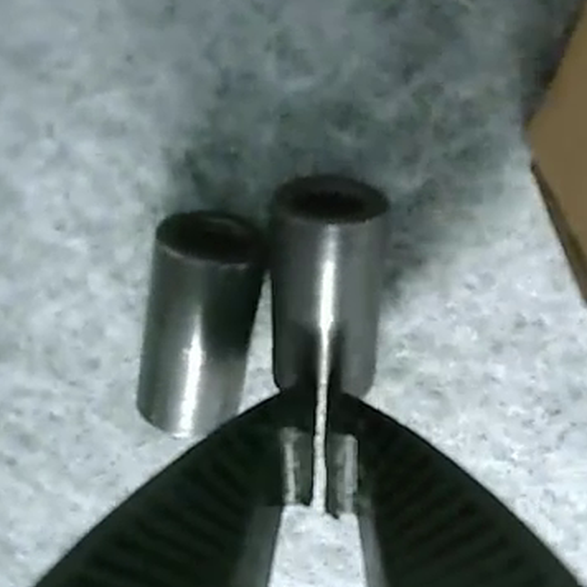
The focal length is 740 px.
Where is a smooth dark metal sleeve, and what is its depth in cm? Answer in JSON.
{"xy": [208, 261], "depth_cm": 11.1}
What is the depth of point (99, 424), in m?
0.143
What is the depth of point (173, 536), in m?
0.090
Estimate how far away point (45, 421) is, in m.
0.143
